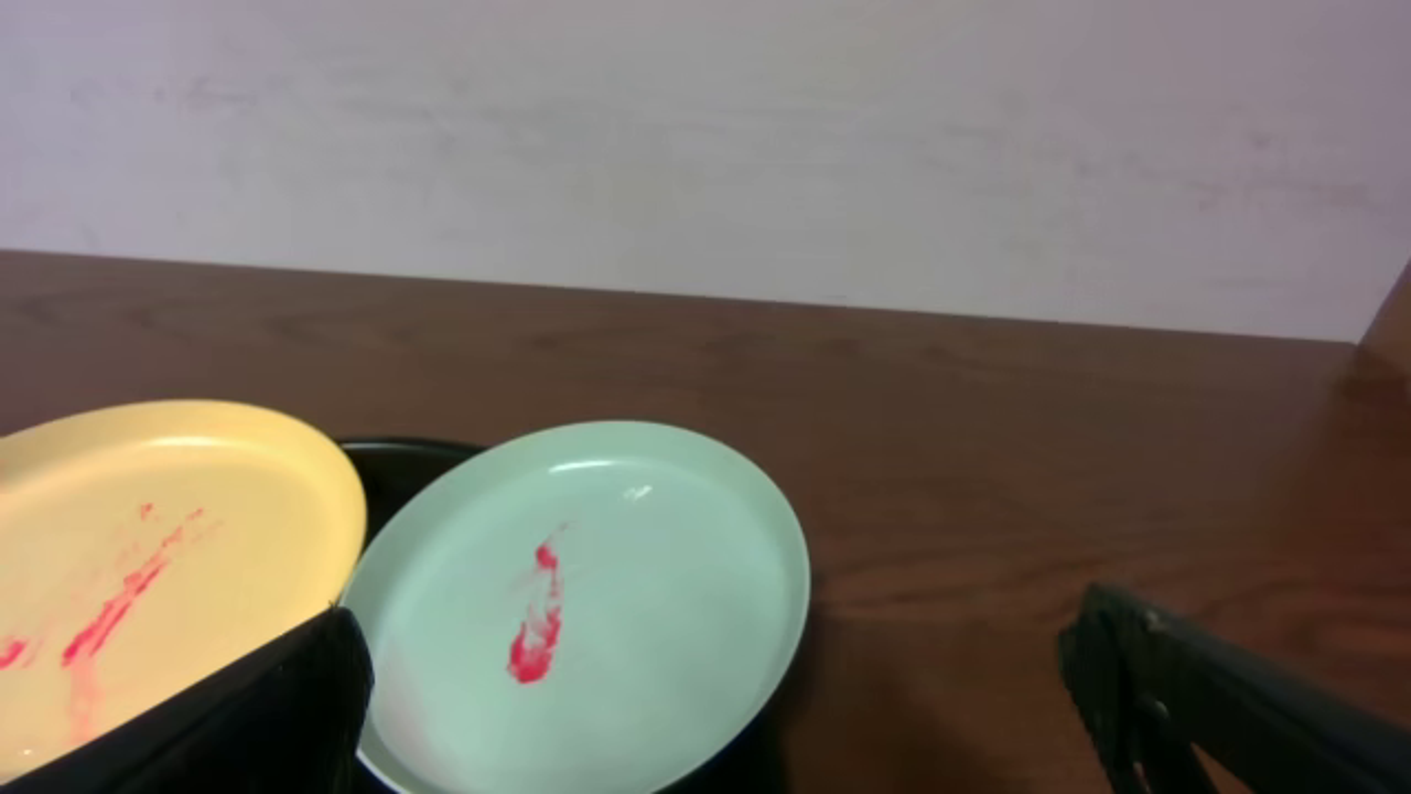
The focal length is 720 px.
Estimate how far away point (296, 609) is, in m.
0.279
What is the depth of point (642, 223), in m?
0.604
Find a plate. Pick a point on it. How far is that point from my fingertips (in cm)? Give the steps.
Where the fingertips would meet: at (697, 656), depth: about 9.5 cm
Plate: at (576, 596), depth: about 28.7 cm
Forward = object depth - fingertip depth = 28.7 - 9.5 = 19.2 cm
Right of the fingertips: about -4.9 cm
Down from the fingertips: about 4.6 cm
Total distance = sqrt(forward^2 + right^2 + down^2) = sqrt(19.2^2 + (-4.9)^2 + 4.6^2) = 20.3 cm
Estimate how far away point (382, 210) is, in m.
0.609
